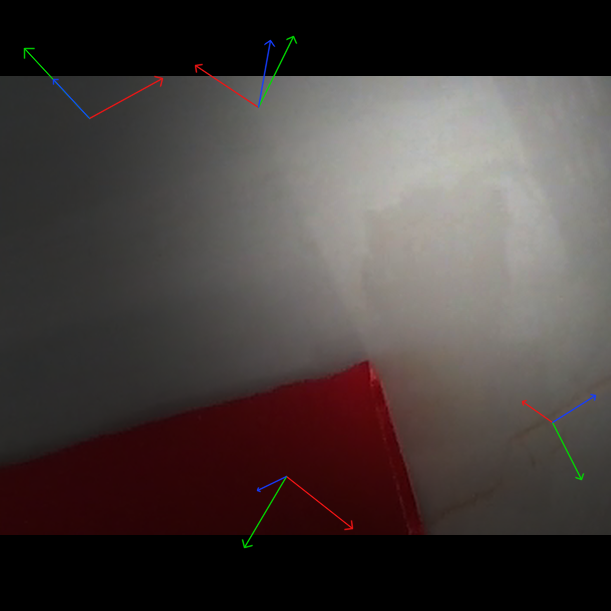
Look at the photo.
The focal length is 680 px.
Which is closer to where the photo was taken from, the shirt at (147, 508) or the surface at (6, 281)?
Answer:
shirt at (147, 508)
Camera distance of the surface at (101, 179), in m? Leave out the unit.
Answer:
0.149
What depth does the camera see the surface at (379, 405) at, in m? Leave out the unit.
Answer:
0.138
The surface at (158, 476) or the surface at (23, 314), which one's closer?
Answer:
surface at (158, 476)
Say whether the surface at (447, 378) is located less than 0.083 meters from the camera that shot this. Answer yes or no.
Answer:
No.
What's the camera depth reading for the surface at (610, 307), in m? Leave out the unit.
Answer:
0.133
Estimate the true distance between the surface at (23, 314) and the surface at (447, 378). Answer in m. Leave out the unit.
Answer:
0.095
